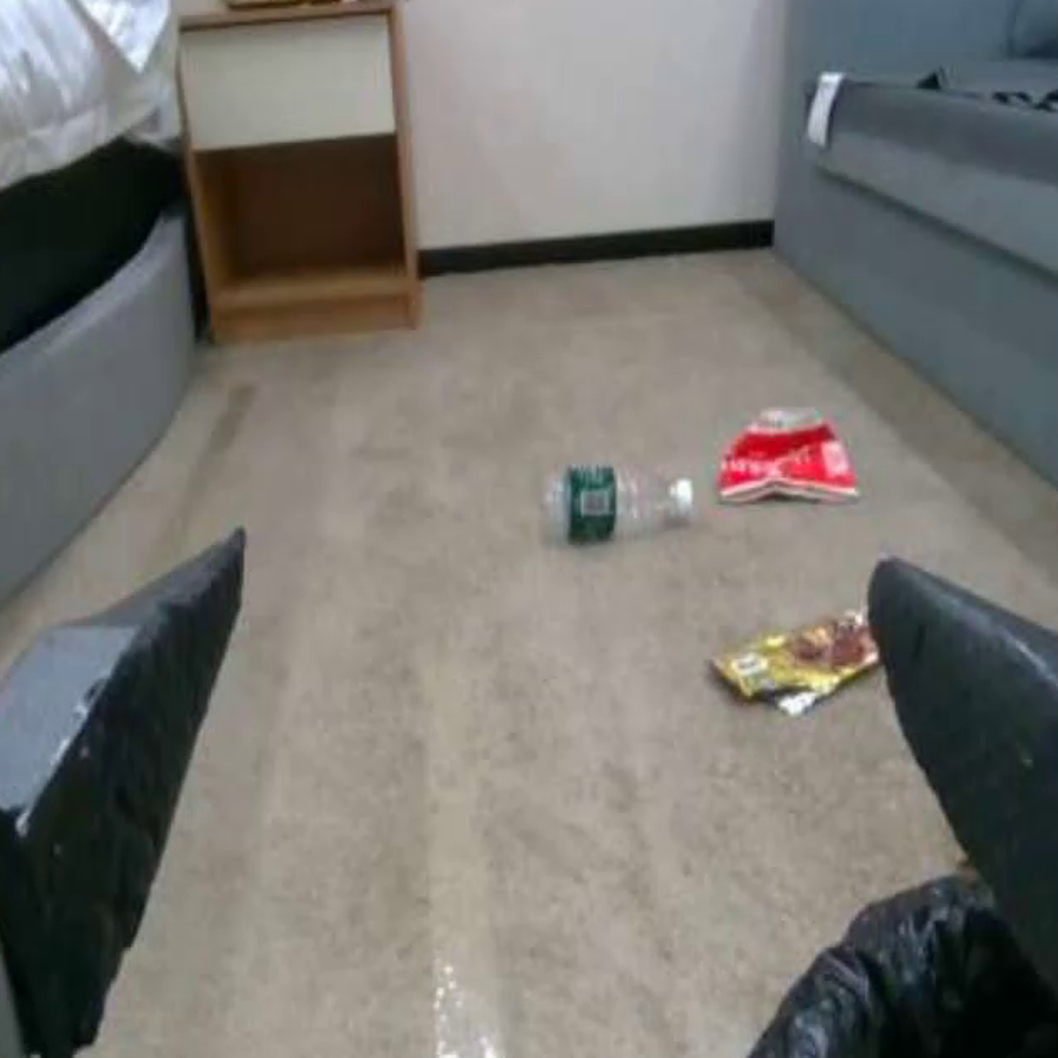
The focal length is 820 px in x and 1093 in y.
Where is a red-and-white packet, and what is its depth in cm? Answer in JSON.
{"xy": [787, 456], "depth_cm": 103.3}
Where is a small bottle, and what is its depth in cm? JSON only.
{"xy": [617, 502], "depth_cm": 95.1}
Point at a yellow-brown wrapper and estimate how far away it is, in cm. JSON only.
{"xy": [798, 658], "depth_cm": 76.5}
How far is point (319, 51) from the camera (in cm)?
143.1
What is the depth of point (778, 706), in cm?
73.4
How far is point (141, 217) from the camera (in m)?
1.37
